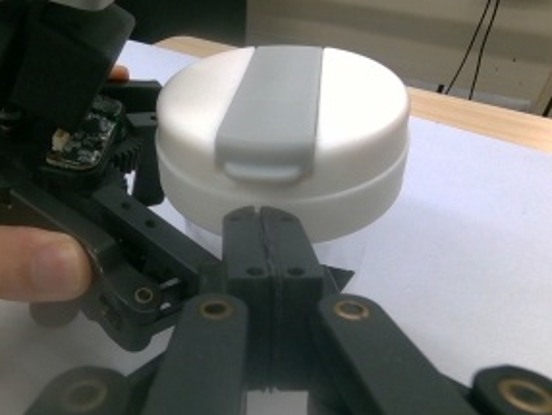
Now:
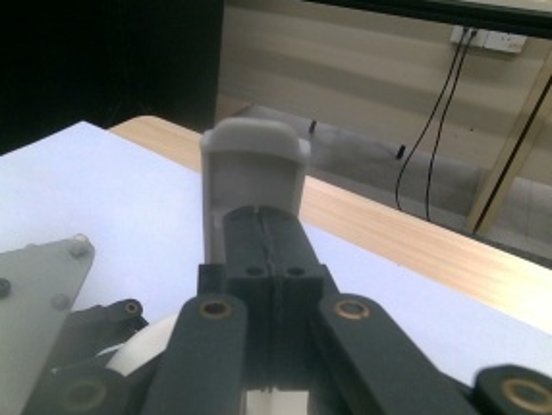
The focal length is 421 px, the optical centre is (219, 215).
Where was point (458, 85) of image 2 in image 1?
[498, 12]
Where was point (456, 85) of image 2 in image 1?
[496, 12]
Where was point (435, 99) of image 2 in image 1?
[473, 29]
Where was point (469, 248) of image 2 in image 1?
[511, 117]
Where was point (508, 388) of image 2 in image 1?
on the gripper
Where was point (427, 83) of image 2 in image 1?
[464, 14]
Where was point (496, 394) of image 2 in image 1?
on the gripper
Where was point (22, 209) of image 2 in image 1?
hidden
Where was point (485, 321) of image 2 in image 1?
[528, 159]
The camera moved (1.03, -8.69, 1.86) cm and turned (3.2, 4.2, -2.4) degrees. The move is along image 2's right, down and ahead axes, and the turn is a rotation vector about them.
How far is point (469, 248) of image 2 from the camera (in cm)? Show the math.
In image 1: (511, 117)
Lens distortion: small
With the camera's turn undone = (511, 117) rotated by (-3.2, -4.2, 2.4) degrees = (468, 156)
Shift in y = 156 - 248 = -92 px
Pixels from centre = 156 - 215 = -59 px
Depth = (focal length × move down - pixels from centre × move ahead) / shift = (421 × (-8.69) - (-59) × 1.86) / (-92) = (-3658.49 - (-109.74)) / (-92) = -3548.75 / (-92) = 38.6 cm
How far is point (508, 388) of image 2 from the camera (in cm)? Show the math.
In image 1: it moves with the camera, so can't triangulate
Depth ≈ 5.3 cm
